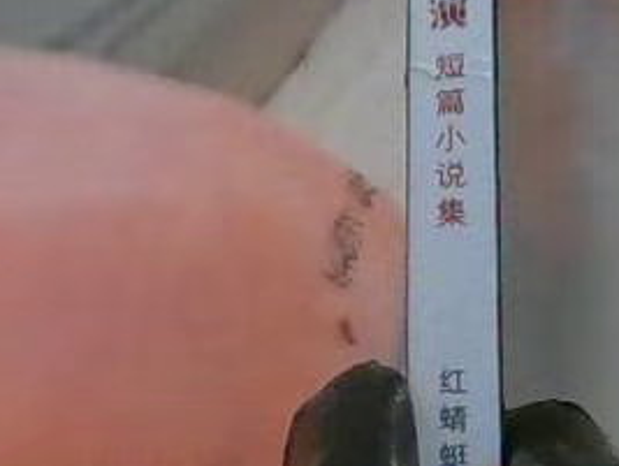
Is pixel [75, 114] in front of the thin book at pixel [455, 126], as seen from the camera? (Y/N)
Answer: N
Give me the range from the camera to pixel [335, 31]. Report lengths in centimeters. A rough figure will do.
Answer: approx. 91 cm
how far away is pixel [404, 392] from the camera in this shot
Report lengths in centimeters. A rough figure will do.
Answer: approx. 9 cm
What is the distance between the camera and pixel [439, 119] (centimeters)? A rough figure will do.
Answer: approx. 10 cm
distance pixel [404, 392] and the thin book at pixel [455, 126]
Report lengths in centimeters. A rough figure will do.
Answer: approx. 3 cm
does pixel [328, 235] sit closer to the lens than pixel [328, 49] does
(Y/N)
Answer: Y
